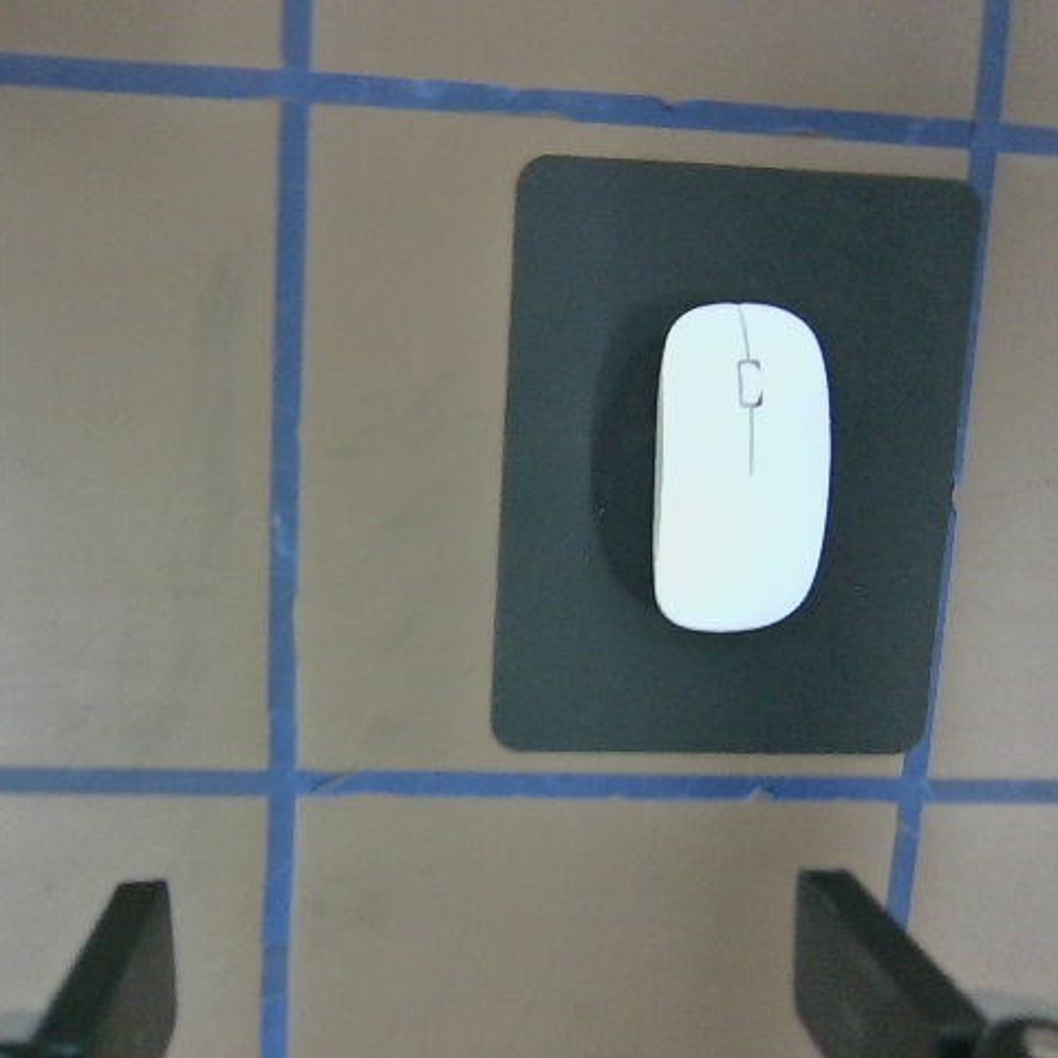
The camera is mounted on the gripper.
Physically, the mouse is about 4 inches in length.
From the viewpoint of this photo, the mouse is 13 inches away.
